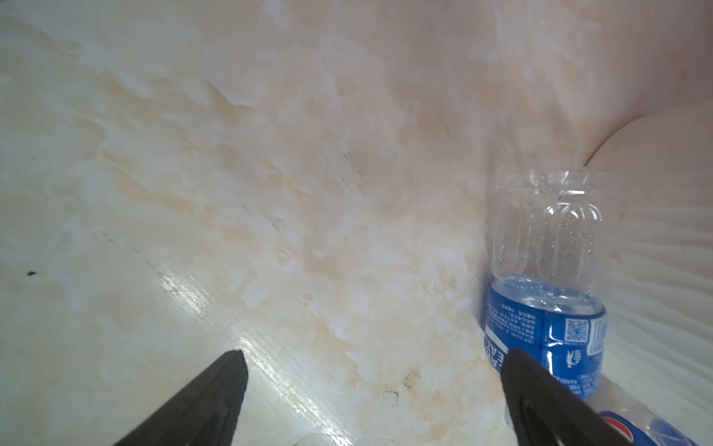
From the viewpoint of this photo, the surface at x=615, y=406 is 24.4 centimeters away.
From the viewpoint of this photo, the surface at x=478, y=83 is 17.7 centimeters away.
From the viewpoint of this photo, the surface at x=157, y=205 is 15.2 centimeters away.
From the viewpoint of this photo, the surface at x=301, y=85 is 15.7 centimeters away.
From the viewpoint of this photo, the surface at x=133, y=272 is 15.4 centimeters away.
